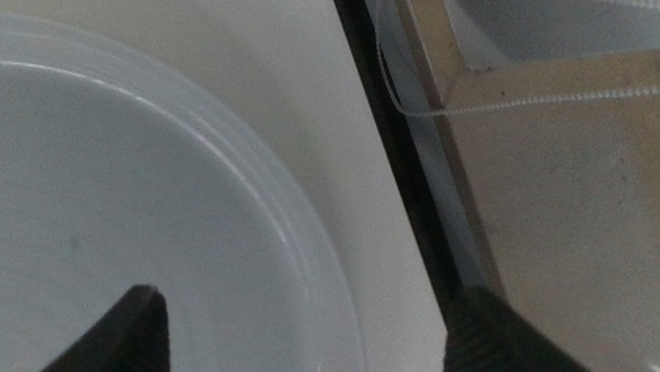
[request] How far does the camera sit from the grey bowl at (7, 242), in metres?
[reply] Depth: 0.173 metres.
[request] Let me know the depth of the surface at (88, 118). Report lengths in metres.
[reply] Depth: 0.173 metres.
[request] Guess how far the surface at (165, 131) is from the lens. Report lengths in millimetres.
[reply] The surface at (165, 131) sits about 176 millimetres away.
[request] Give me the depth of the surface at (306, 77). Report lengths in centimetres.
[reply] The depth is 18.2 centimetres.
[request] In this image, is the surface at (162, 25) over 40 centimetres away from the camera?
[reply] nope
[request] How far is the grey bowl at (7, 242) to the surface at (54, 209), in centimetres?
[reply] About 1.4 centimetres.
